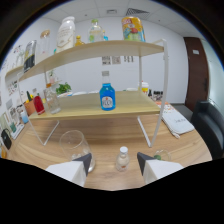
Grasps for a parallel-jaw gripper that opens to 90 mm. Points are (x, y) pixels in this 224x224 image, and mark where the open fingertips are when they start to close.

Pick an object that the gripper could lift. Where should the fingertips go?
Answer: [[110, 159], [135, 153]]

